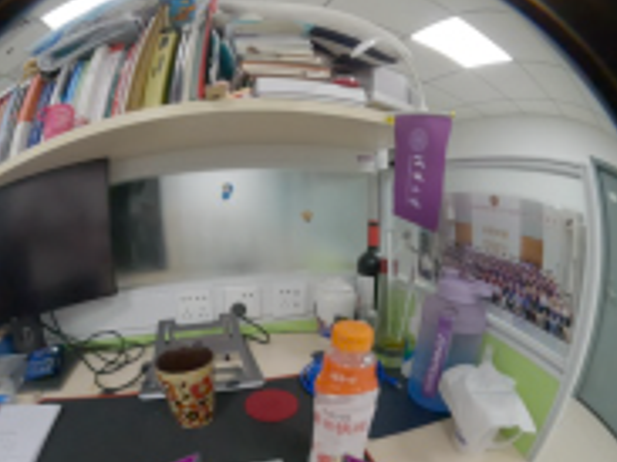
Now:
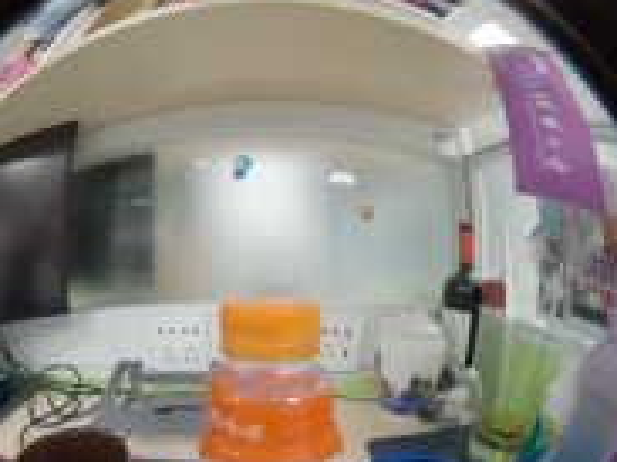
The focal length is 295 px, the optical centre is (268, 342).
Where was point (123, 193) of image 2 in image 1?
[145, 209]
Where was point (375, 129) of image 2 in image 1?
[315, 159]
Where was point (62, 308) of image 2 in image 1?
[112, 291]
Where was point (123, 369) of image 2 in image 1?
[163, 326]
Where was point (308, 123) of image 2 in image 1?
[270, 158]
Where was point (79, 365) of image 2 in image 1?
[119, 329]
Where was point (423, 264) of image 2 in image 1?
[345, 246]
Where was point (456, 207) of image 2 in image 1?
[371, 206]
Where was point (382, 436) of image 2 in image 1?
[319, 349]
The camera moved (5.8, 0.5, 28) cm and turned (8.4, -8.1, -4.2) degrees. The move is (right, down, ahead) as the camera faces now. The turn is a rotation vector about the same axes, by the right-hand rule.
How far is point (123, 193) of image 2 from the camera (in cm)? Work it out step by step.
Match in image 1: (145, 209)
Lens distortion: too large to triangulate
Depth ≈ 38.7 cm
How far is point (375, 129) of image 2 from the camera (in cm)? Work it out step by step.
Match in image 1: (315, 159)
Lens distortion: too large to triangulate
Depth ≈ 34.9 cm
